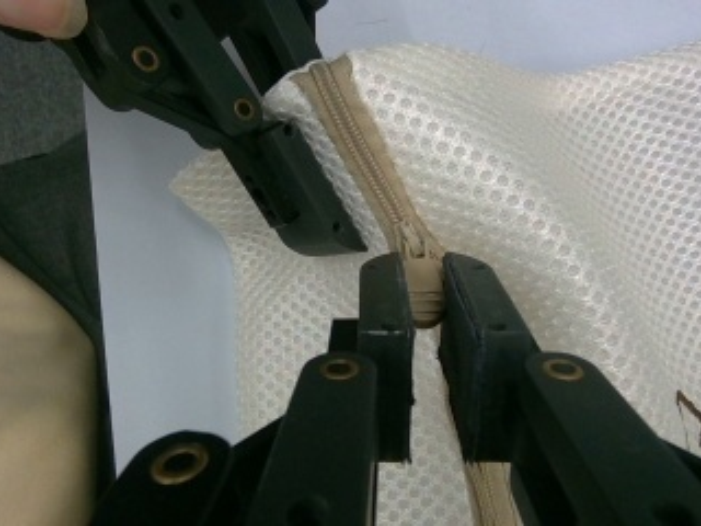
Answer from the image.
- I want the one farther from the camera, the surface at [607, 327] or the surface at [53, 283].
- The surface at [53, 283]
- Work out how far the surface at [564, 161] is from the surface at [607, 327].
- 7.6 centimeters
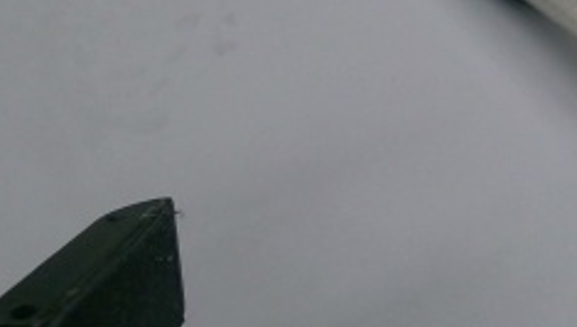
- I want the one farther from the camera, the surface at [342, 55] or the surface at [263, 175].
- The surface at [342, 55]
- Work out how far the surface at [509, 298] is from the surface at [504, 92].
- 9.9 centimeters
